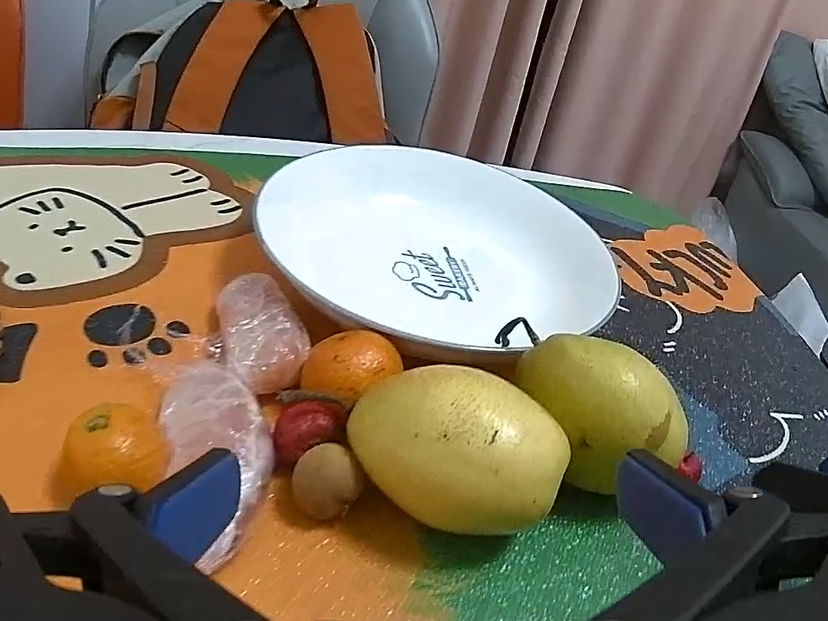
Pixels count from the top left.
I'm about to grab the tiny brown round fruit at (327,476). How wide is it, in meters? It measures about 0.024 meters.
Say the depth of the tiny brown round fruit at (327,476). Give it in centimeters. Around 21.5 centimeters.
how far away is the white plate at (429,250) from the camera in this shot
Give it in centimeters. 38.2 centimeters, roughly.
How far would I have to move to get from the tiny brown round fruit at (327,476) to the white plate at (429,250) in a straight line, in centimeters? About 19.6 centimeters apart.
